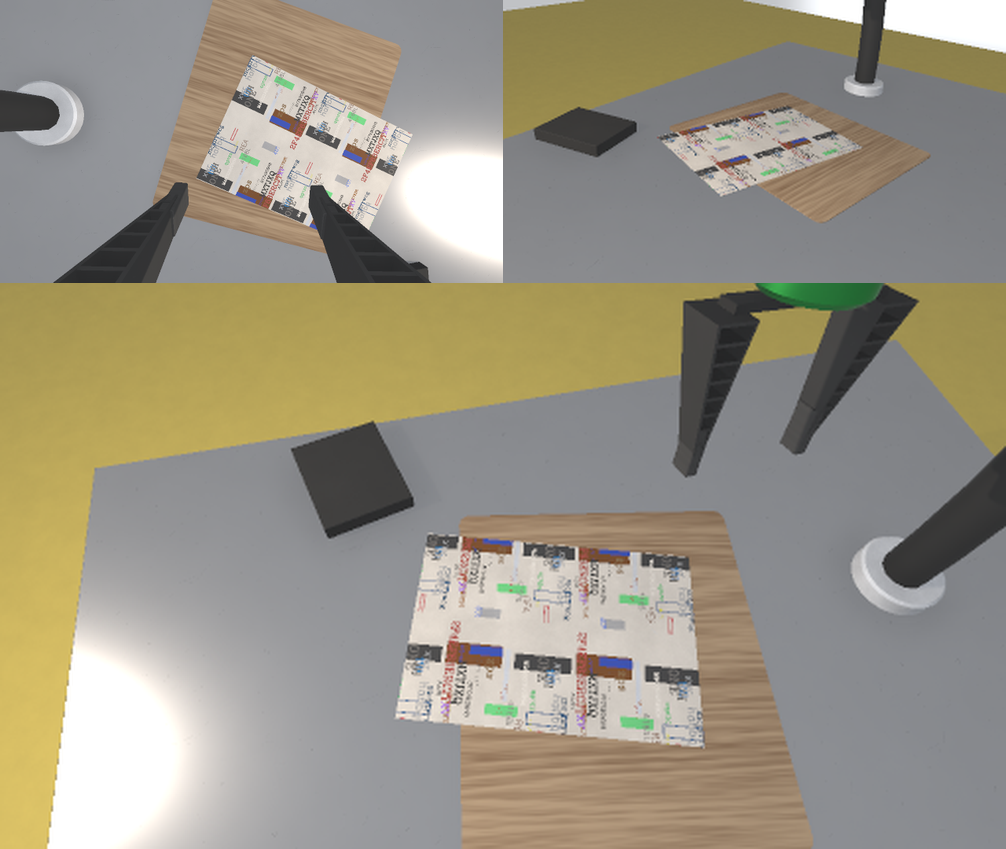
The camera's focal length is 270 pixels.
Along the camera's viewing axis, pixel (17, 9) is 376 mm out.
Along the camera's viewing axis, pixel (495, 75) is 457 mm out.
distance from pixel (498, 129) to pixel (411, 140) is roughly 163 mm
